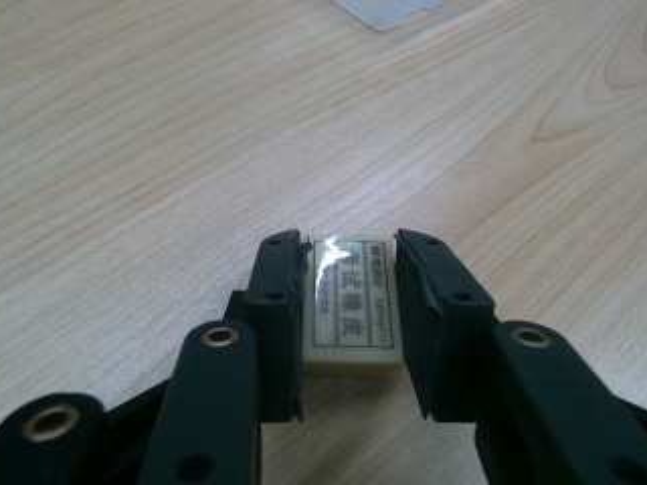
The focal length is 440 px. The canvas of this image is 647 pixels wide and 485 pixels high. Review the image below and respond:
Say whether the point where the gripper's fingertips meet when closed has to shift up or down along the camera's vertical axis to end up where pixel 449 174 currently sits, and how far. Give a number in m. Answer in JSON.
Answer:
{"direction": "up", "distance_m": 0.029}

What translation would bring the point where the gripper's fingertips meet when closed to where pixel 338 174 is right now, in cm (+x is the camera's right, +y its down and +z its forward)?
(0.0, -2.9, 2.4)

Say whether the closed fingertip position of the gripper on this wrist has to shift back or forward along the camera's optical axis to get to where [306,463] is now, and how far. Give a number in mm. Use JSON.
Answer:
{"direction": "back", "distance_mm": 20}

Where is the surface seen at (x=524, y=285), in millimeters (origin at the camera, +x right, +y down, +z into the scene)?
(54, 12, 121)

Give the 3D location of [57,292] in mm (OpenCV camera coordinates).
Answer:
(-69, 13, 111)

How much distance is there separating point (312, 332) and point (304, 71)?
11.1 centimetres

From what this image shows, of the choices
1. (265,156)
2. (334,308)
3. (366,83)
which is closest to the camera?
(334,308)

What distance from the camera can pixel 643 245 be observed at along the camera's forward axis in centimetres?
13.1

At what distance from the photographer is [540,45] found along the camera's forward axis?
0.179 metres

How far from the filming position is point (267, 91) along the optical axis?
0.155 metres

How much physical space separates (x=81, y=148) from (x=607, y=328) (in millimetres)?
161

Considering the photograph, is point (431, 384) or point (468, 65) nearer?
point (431, 384)

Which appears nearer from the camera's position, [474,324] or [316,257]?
[474,324]

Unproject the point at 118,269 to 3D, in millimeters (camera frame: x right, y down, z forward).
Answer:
(-55, 7, 115)

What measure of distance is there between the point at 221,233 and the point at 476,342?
0.077 m

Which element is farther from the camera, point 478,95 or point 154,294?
point 478,95

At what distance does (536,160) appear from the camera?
0.477 ft

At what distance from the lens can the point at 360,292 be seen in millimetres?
93

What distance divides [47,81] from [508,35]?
0.586 ft

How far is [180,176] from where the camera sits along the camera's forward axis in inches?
5.24

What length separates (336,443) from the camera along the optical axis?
3.82 inches

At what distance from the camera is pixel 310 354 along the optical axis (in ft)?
0.277

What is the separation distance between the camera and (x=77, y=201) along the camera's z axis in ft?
0.413

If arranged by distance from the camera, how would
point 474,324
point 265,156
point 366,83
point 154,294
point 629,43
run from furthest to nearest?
point 629,43, point 366,83, point 265,156, point 154,294, point 474,324

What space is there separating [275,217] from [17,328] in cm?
7.2

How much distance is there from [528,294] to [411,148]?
0.058 metres

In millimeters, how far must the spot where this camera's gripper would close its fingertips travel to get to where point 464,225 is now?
42
